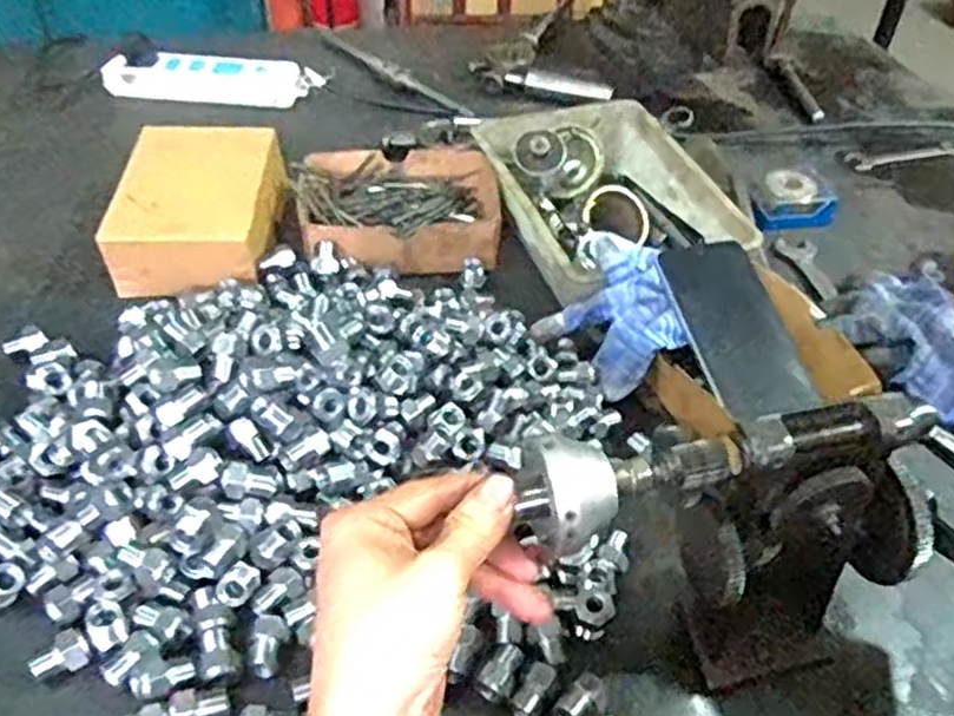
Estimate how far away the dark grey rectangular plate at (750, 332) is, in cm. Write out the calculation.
Edge pixels: (693, 245), (778, 414)
True span ≈ 14.0 cm
Span in pixels = √((778 - 693)² + (414 - 245)²) = 189 px
Focal length ≈ 820 px
Distance = focal length × true span / span in pixels = 820 × 14.0 / 189 = 60.7 cm
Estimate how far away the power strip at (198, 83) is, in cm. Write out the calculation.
Edge pixels: (100, 71), (321, 87)
True span ≈ 24.7 cm
Span in pixels = √((321 - 100)² + (87 - 71)²) = 222 px
Distance = focal length × true span / span in pixels = 820 × 24.7 / 222 = 91.2 cm
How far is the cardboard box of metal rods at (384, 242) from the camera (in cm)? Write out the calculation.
Edge pixels: (296, 211), (501, 211)
True span ≈ 18.4 cm
Span in pixels = 501 - 296 = 205 px
Distance = focal length × true span / span in pixels = 820 × 18.4 / 205 = 73.6 cm
